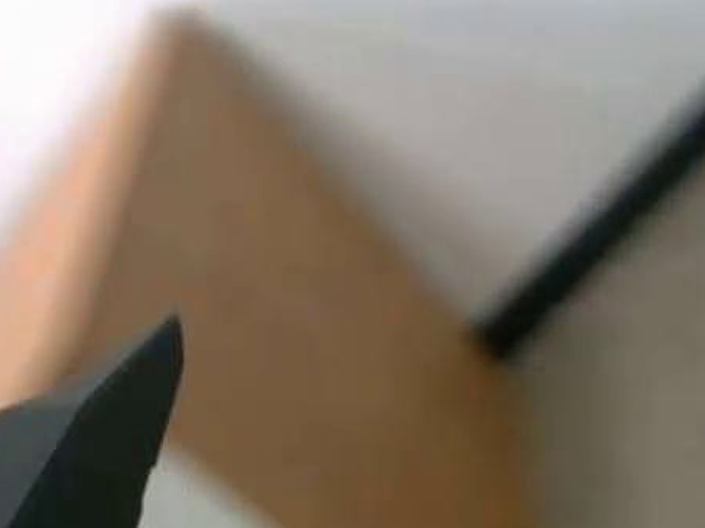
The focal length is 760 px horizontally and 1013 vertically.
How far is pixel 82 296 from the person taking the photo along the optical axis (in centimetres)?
38.3

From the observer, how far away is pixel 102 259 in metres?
0.41

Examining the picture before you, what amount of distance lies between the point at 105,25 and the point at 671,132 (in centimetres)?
50.9

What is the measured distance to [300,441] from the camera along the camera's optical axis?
46.8cm

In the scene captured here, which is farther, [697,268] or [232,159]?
[697,268]

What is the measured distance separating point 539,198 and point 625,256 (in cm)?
10.0

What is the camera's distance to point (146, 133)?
496 mm

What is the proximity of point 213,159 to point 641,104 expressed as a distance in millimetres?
396

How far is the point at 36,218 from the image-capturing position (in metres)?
0.62

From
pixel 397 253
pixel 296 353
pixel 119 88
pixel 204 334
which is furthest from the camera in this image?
pixel 397 253

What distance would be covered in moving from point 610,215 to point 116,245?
490 millimetres

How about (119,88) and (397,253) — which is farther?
(397,253)

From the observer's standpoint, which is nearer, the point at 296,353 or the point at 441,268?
the point at 296,353

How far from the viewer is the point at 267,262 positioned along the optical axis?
1.762 ft

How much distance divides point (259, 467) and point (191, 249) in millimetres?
113

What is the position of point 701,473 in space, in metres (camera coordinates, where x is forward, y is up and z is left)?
(0.574, -0.124, -0.274)

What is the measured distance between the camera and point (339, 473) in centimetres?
48.3

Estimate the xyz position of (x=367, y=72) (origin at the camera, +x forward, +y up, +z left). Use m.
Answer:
(0.663, 0.125, -0.014)

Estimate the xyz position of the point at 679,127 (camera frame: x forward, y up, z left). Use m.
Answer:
(0.695, 0.098, -0.311)

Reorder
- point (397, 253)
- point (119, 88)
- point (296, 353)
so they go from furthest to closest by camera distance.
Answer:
point (397, 253), point (119, 88), point (296, 353)

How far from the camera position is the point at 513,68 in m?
0.67

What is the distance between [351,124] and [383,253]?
93 mm

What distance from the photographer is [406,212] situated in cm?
72.8
